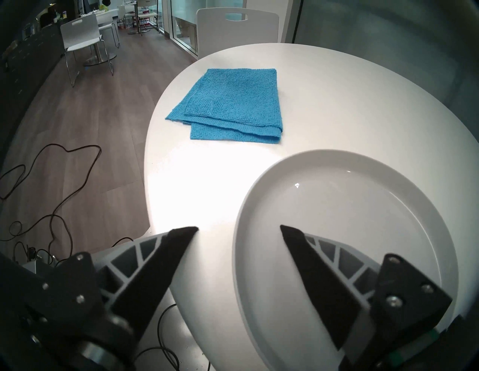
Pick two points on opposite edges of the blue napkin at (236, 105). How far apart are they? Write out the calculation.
True size ~ 12.9 cm
Opposite edges: (176, 105), (279, 106)
Size in the image = sqrt((279 - 176)**2 + (106 - 105)**2) = 103 px
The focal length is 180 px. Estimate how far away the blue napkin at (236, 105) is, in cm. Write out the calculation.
Distance from the camera = focal length * true size / size in the image = 180 * 12.9 / 103 = 22.5 cm
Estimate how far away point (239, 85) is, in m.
0.250
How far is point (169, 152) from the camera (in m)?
0.172
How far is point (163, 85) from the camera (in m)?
1.889
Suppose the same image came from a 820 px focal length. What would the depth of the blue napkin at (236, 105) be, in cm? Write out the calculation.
Distance from the camera = focal length * true size / size in the image = 820 * 12.9 / 103 = 102.7 cm
